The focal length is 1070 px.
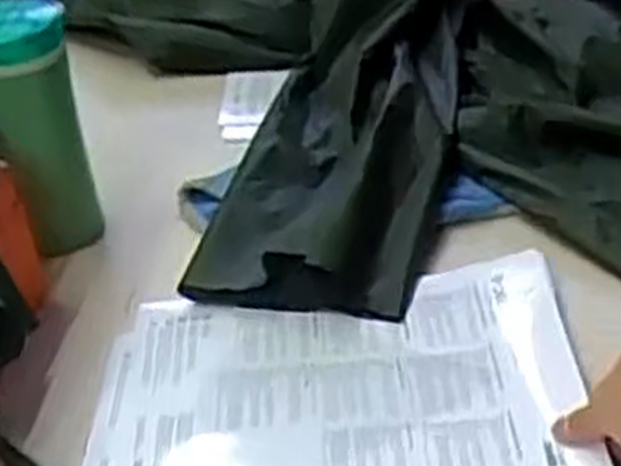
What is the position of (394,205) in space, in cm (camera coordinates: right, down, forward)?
(6.5, -2.1, 82.4)

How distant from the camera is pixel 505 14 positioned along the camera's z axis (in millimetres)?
1000

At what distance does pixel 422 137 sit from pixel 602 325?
208 mm

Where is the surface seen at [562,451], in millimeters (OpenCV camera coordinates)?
(147, 128, 626)

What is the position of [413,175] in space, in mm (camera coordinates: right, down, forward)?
(80, -44, 827)

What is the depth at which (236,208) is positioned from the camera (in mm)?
806

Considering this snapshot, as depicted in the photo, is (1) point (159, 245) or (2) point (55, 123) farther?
(1) point (159, 245)

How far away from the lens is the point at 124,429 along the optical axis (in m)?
0.672

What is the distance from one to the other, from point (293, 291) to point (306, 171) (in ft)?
0.538

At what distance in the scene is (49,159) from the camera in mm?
785

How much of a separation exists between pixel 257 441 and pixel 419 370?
11.6cm

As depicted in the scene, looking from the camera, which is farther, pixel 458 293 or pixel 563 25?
pixel 563 25

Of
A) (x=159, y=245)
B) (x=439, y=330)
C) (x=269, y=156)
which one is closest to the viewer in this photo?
(x=439, y=330)

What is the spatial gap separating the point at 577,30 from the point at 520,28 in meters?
0.056

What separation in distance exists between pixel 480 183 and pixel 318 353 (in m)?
0.222

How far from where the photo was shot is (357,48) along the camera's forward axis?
92.6cm

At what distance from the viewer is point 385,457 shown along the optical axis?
0.636 meters

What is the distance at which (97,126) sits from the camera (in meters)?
1.033

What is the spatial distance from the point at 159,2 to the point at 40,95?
37.4 centimetres

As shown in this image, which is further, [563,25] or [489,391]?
[563,25]

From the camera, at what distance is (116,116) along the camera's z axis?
3.347 ft

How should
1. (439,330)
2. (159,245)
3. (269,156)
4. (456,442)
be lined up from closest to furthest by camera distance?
(456,442) → (439,330) → (269,156) → (159,245)

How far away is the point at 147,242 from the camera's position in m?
1.009
